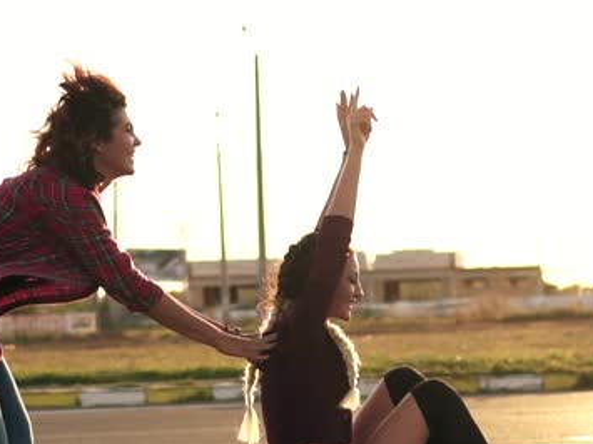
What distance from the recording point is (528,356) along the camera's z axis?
96.5 ft

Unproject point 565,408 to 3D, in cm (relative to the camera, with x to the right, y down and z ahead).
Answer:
(281, 195, 1591)

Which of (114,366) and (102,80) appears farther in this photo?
(114,366)

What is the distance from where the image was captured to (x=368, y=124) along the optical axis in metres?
5.08

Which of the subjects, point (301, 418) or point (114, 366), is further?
point (114, 366)

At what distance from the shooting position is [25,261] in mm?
4850

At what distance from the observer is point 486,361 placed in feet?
86.1

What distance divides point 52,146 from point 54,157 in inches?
1.8

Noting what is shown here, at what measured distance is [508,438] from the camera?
12.1 m

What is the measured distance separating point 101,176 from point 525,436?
7.88 metres

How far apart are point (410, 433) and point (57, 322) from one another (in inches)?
2476

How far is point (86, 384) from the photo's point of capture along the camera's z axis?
965 inches

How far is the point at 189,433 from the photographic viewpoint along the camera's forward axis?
44.3ft

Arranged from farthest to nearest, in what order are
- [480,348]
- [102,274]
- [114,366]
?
[480,348], [114,366], [102,274]

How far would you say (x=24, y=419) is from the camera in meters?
5.28

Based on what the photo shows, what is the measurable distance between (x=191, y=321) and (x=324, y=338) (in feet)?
1.51

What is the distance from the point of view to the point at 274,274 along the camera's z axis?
5095 millimetres

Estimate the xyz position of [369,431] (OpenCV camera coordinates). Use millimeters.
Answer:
(261, 744, 5384)

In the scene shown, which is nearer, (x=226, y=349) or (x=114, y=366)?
(x=226, y=349)

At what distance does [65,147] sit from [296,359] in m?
1.01

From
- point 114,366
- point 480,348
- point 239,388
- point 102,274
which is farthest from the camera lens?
point 480,348

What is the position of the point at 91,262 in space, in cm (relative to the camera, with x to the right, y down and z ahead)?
(-65, 13, 475)

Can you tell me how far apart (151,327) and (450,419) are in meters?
65.2
